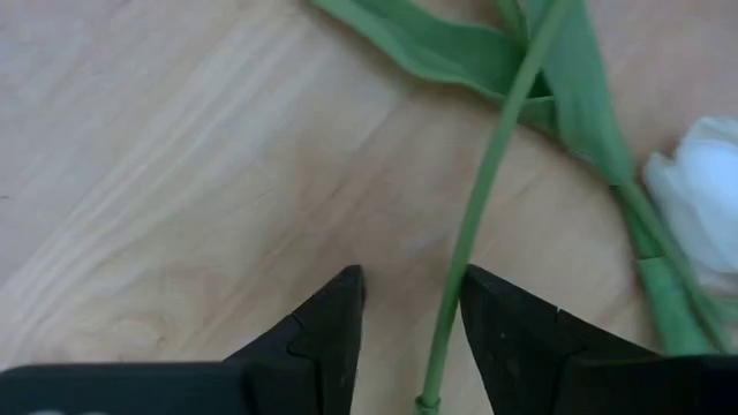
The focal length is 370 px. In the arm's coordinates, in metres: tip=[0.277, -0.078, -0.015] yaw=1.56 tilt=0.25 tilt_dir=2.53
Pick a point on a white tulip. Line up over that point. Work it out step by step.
White tulip: at (706, 196)
Spot straight below the gripper: (406, 276)
Gap right in the picture ~ 0.073 m
Gap up in the picture ~ 0.024 m
Picture right, in the arm's axes = (cos(yaw), sin(yaw)) = (cos(1.56), sin(1.56)) = (0.011, 1.000)
Picture up, in the arm's axes = (-sin(yaw), cos(yaw)) = (-1.000, 0.011)
Move = gap right * picture right + gap up * picture up = 0.073 * (0.011, 1.000) + 0.024 * (-1.000, 0.011) = (-0.023, 0.073) m
New position = tip + move = (0.277, -0.078) + (-0.023, 0.073) = (0.254, -0.005) m
Length of the move = sqrt((-0.023)**2 + 0.073**2) = 0.077 m
Lined up before the move (within 0.02 m)? 0.077 >= 0.02, so no
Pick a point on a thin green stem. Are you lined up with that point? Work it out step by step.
Thin green stem: at (467, 243)
Spot straight below the gripper: (406, 276)
Gap right in the picture ~ 0.015 m
Gap up in the picture ~ 0.011 m
Picture right, in the arm's axes = (cos(yaw), sin(yaw)) = (cos(1.56), sin(1.56)) = (0.011, 1.000)
Picture up, in the arm's axes = (-sin(yaw), cos(yaw)) = (-1.000, 0.011)
Move = gap right * picture right + gap up * picture up = 0.015 * (0.011, 1.000) + 0.011 * (-1.000, 0.011) = (-0.011, 0.015) m
New position = tip + move = (0.277, -0.078) + (-0.011, 0.015) = (0.266, -0.063) m
Length of the move = sqrt((-0.011)**2 + 0.015**2) = 0.019 m
Lined up (within 0.02 m)? 0.019 < 0.02, so yes
